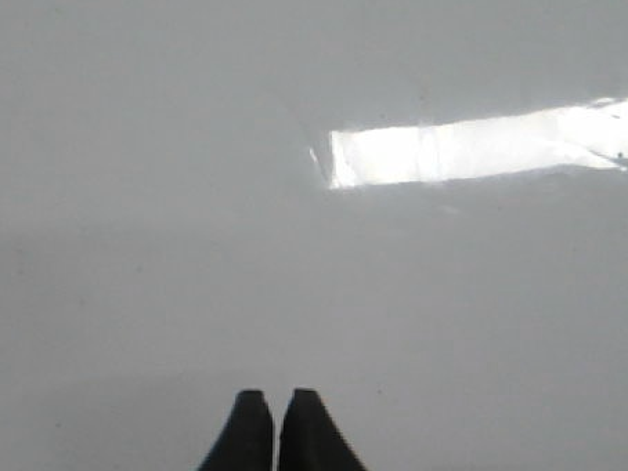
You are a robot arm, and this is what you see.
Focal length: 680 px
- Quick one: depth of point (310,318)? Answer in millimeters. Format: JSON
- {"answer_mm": 153}
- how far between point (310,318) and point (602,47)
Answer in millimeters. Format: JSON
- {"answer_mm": 92}
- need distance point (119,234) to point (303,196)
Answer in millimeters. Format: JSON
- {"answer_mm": 44}
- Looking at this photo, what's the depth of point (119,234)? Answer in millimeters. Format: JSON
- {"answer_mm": 156}
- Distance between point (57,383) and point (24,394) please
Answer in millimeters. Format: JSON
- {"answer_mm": 7}
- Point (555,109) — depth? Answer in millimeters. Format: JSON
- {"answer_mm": 163}
